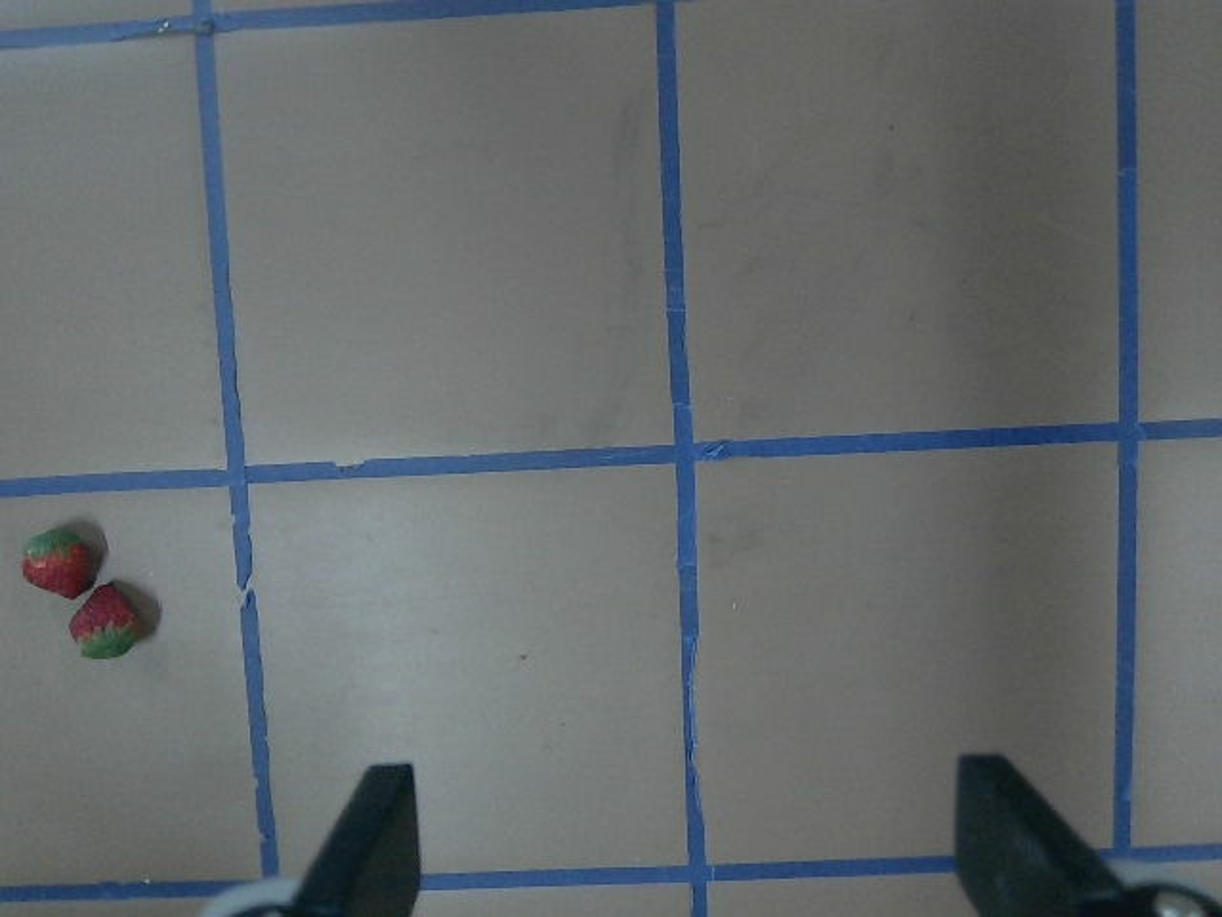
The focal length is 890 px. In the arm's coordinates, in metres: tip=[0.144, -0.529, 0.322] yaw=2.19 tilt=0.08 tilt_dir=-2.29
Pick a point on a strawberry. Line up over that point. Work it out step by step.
Strawberry: pixel (62, 564)
Where the gripper would land: (653, 549)
Gap right in the picture ≈ -0.312 m
Gap up in the picture ≈ 0.000 m
Picture right, in the arm's axes = (cos(yaw), sin(yaw)) = (cos(2.19), sin(2.19)) = (-0.580, 0.814)
Picture up, in the arm's axes = (-sin(yaw), cos(yaw)) = (-0.814, -0.580)
Move = gap right × picture right + gap up × picture up = -0.312 × (-0.580, 0.814) + 0.000 × (-0.814, -0.580) = (0.181, -0.254) m
Target = tip + move = (0.144, -0.529) + (0.181, -0.254) = (0.325, -0.783) m
Length of the move = √(0.181² + (-0.254)²) = 0.312 m
Already lined up (within 0.02 m)? 0.312 ≥ 0.02, so no
